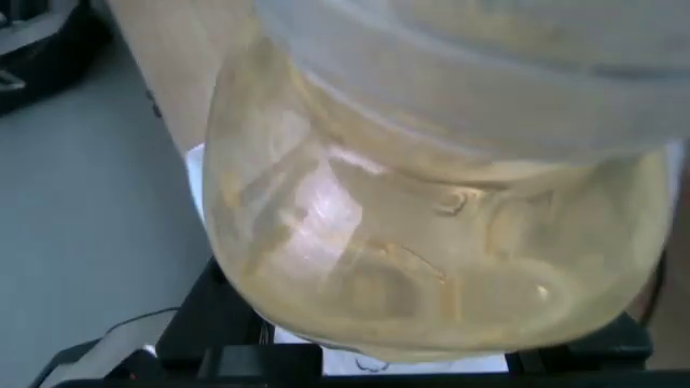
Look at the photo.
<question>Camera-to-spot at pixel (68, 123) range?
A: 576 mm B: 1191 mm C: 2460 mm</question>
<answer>B</answer>
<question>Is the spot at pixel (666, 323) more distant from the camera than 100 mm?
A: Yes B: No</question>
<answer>A</answer>
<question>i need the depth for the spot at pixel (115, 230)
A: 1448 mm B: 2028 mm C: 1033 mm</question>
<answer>C</answer>
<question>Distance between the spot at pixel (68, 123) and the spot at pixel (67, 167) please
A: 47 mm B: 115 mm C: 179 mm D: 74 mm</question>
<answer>C</answer>
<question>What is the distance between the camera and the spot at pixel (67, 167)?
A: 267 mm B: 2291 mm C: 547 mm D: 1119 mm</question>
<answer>D</answer>
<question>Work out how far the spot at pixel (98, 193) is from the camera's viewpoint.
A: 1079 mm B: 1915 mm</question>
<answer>A</answer>
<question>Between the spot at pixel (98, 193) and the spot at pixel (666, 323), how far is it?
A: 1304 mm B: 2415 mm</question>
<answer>A</answer>
